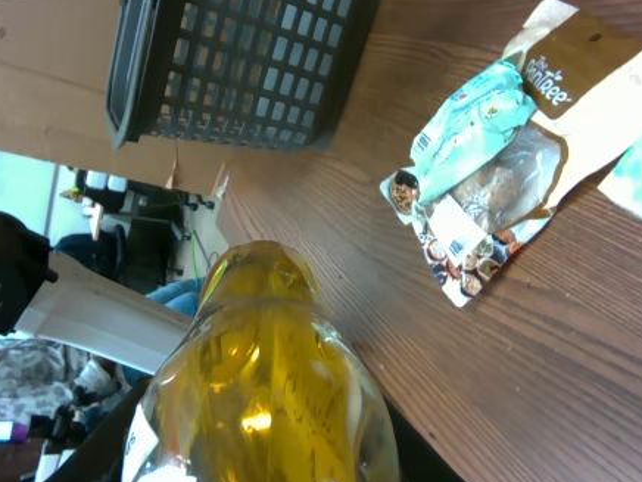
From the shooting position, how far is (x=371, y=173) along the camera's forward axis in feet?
1.904

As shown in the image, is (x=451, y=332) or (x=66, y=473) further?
(x=451, y=332)

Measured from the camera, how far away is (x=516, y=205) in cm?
38.6

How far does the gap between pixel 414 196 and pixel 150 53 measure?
0.984 feet

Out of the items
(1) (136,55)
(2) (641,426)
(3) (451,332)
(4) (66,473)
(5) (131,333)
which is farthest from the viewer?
(1) (136,55)

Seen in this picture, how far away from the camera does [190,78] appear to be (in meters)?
0.511

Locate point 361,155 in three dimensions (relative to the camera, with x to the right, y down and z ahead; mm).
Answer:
(49, -107, 602)

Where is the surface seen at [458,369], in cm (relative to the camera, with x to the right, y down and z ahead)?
(11.9, 11.2, 43.5)

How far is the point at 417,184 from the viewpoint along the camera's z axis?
0.418 m

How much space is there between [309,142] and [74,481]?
608 millimetres

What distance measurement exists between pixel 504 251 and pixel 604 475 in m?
0.162

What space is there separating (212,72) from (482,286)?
1.179ft

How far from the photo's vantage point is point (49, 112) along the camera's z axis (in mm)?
768

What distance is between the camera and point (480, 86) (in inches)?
15.10

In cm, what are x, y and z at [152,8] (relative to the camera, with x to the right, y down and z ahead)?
(-16.8, -23.2, 45.4)

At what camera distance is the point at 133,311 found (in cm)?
40.5

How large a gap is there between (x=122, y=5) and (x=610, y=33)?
596mm

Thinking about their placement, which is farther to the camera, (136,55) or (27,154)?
(27,154)

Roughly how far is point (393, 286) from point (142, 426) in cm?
45.7

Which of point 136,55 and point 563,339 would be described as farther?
point 136,55

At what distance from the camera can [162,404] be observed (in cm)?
7.3

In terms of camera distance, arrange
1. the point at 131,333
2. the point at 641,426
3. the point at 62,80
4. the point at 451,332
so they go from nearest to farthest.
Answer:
1. the point at 641,426
2. the point at 131,333
3. the point at 451,332
4. the point at 62,80

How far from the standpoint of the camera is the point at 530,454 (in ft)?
1.215
